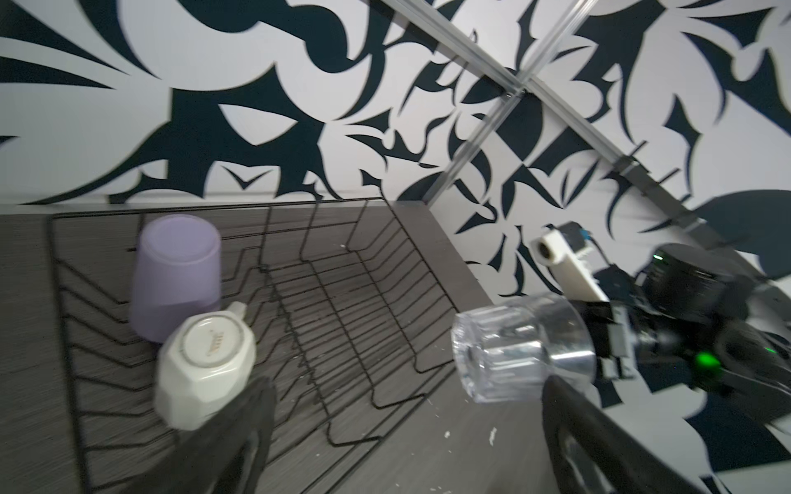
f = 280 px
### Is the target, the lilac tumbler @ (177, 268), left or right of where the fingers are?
Left

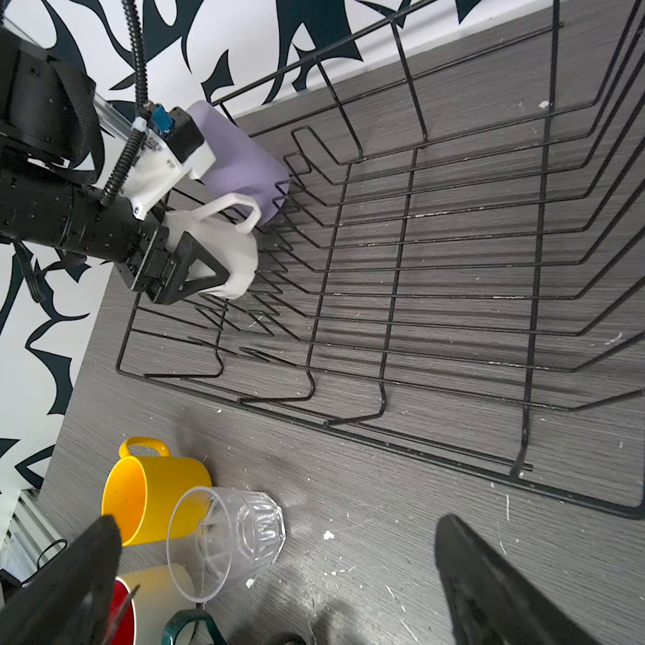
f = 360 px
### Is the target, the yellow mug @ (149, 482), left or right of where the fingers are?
Left

